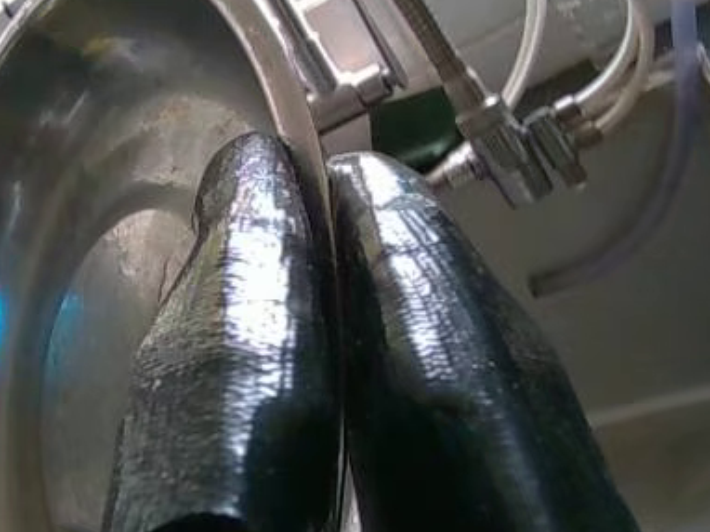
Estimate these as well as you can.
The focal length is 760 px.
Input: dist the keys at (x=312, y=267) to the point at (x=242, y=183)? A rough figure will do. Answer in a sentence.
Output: I can't see the keys here.
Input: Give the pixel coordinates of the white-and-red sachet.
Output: No white-and-red sachet in view, so I can't say.
Input: Is the point at (x=469, y=93) out past 60cm from the camera?
Output: no
Input: Which one's nearer, the point at (x=196, y=149) or the point at (x=709, y=426)? Tell me briefly.
Output: Looks like the point at (x=196, y=149).
